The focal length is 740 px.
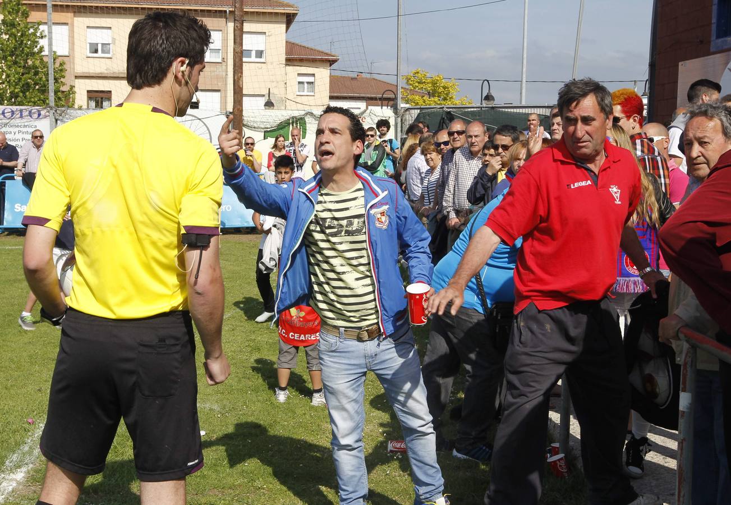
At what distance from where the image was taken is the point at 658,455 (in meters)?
4.95

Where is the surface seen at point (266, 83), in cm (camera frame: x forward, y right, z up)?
(4250, -569, 975)

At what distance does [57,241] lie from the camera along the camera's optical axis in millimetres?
7281

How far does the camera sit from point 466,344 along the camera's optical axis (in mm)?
4793

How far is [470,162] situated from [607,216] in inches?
183

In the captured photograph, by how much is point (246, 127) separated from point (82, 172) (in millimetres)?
19433

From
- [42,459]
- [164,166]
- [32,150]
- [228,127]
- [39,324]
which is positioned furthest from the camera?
[32,150]

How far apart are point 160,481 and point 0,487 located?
215cm

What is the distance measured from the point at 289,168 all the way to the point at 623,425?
5.00 m

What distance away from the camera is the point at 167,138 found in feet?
9.20

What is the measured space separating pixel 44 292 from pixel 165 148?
0.75 m

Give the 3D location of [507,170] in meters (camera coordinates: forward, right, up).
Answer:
(6.15, 1.19, 0.69)

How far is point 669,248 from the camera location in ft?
9.38

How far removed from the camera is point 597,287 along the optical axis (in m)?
3.58

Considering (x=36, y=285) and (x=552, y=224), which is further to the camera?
(x=552, y=224)

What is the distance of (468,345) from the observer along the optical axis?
4.79 meters

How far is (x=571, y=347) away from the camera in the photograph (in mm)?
3605

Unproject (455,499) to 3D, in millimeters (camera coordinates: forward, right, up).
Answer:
(4461, 543, -1495)

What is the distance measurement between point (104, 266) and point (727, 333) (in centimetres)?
240

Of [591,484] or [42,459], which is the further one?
[42,459]

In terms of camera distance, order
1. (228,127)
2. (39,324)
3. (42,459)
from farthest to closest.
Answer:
(39,324) → (42,459) → (228,127)

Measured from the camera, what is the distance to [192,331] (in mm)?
3109
